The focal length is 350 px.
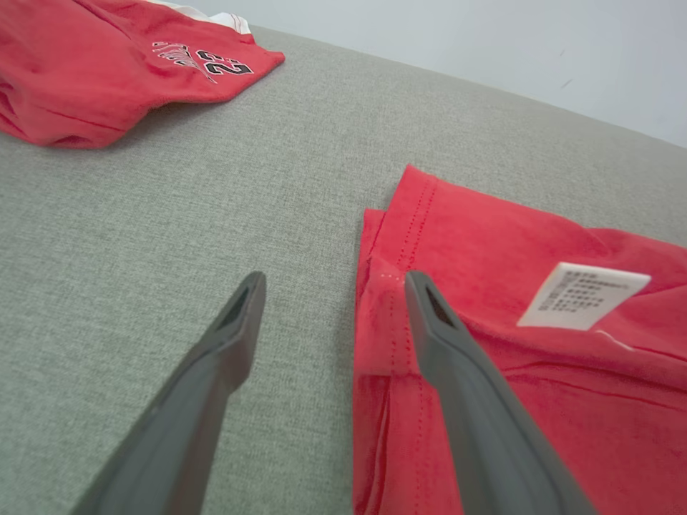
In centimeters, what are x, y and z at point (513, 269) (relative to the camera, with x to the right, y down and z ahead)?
(7.5, 0.5, 15.8)

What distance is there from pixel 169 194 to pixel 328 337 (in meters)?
0.097

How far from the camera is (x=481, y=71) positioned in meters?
0.525

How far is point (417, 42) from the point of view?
1.658 feet

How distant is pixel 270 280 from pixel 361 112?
0.485 ft

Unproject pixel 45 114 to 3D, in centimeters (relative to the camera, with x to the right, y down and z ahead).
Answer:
(-12.7, -6.1, 13.9)

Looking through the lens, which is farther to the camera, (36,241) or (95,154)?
(95,154)

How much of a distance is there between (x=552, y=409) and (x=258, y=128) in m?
0.193

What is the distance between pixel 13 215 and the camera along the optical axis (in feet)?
0.448

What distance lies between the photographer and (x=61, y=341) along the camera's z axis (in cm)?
11.6

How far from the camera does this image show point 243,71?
234mm

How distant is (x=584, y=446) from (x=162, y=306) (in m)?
0.159

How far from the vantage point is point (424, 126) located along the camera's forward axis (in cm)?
23.7

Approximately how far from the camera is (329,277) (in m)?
0.148

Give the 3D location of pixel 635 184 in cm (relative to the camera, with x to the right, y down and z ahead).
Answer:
(19.7, -5.0, 23.6)

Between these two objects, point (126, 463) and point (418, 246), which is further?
point (418, 246)

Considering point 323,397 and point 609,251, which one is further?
point 609,251

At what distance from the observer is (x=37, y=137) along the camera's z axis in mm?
148

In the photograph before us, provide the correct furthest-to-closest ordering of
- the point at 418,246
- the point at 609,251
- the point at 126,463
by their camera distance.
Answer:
the point at 609,251
the point at 418,246
the point at 126,463

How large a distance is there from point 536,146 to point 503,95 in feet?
0.305

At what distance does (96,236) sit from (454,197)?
0.158m

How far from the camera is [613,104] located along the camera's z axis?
21.12 inches

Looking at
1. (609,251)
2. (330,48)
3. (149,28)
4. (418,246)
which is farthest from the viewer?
(330,48)
